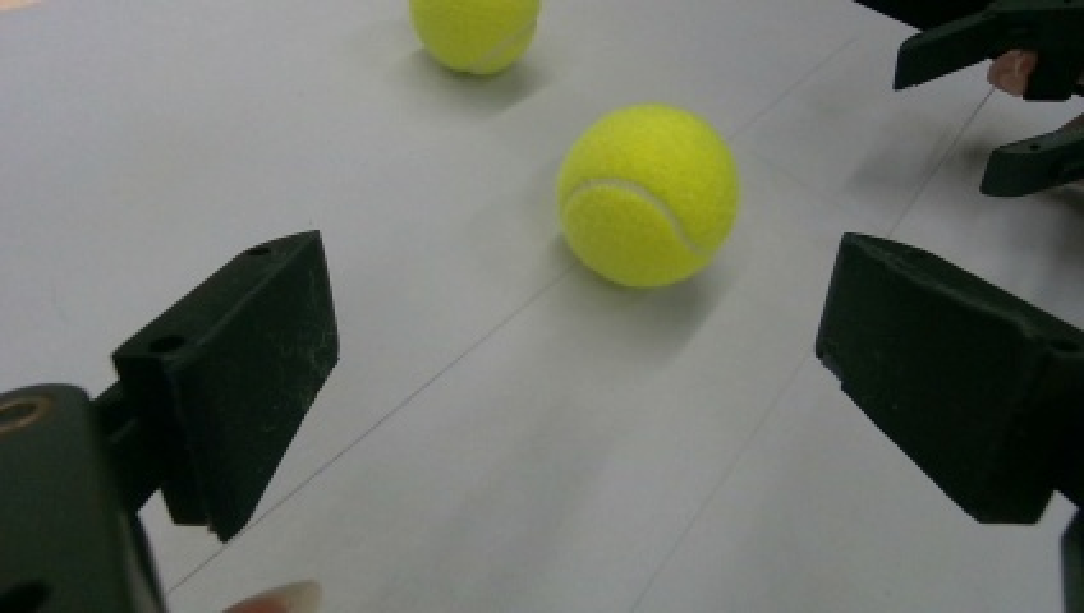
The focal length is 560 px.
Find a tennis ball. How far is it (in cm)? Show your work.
Location: (648, 172)
Opposite edges: (558, 196), (737, 196)
Apparent size = 737 - 558 = 179 px
True size ≈ 6.1 cm
Depth = focal length × true size / apparent size = 560 × 6.1 / 179 = 19.1 cm
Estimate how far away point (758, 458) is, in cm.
18.4
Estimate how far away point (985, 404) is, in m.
0.065
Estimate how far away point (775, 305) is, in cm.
22.8
